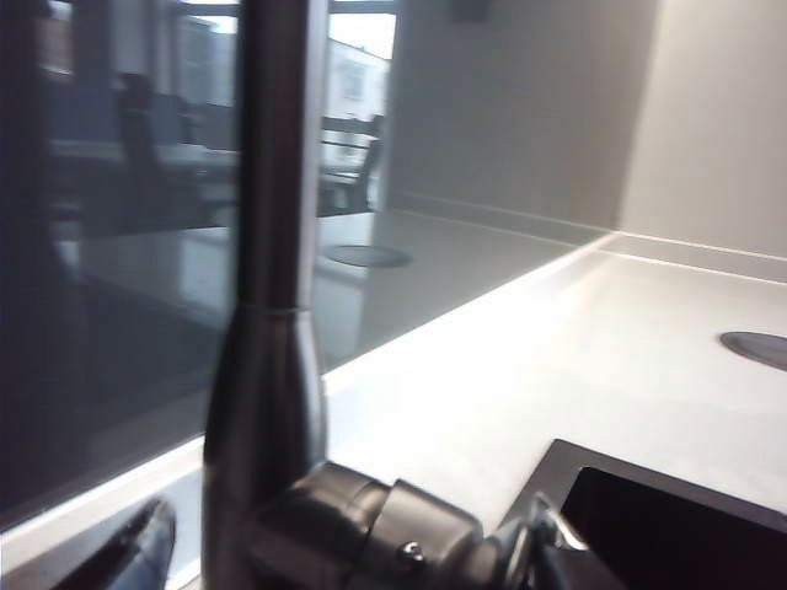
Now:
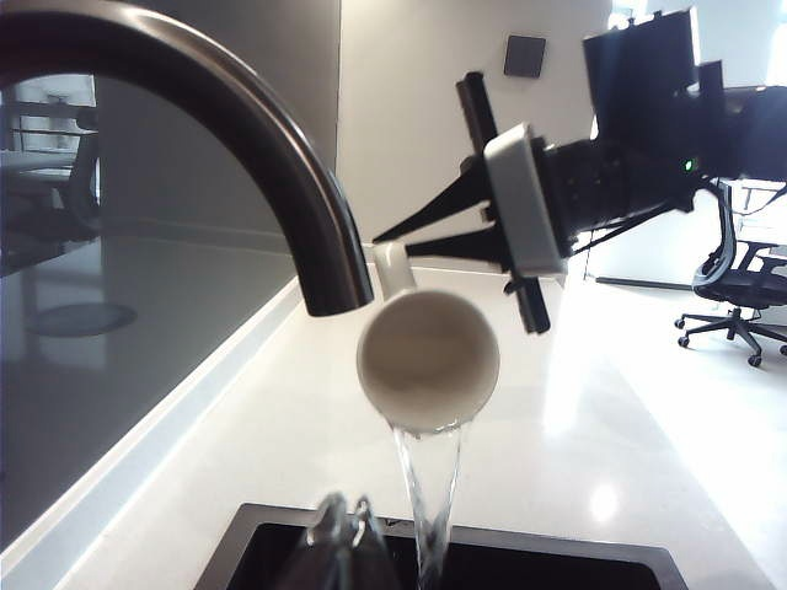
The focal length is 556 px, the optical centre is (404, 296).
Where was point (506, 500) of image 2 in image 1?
out of view
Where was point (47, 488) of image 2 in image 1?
[346, 344]
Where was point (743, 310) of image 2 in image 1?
out of view
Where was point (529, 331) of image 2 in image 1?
out of view
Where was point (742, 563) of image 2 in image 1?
out of view
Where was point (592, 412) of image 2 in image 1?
out of view
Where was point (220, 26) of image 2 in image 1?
out of view
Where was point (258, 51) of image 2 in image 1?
out of view
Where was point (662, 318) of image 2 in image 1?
out of view
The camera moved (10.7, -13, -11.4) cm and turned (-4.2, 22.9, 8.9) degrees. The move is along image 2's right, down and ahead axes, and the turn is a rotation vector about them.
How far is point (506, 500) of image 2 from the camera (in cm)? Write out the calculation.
Same point in image 1: out of view, so can't triangulate
Depth by eye ≈ 57.3 cm
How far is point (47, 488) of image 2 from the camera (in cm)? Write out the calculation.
Same point in image 1: (346, 344)
Lens distortion: small
With the camera's turn undone = (346, 344) rotated by (4.2, -22.9, -8.9) degrees = (106, 335)
Disparity in y = 335 − 488 = -153 px
Pixels from centre = 335 − 296 = 39 px
Depth = (focal length × move down − pixels from centre × move ahead) ÷ disparity = (556 × (-13) − 39 × (-11.4)) ÷ (-153) = (-7228 − (-444.6)) ÷ (-153) = -6783.4 ÷ (-153) = 44.3 cm
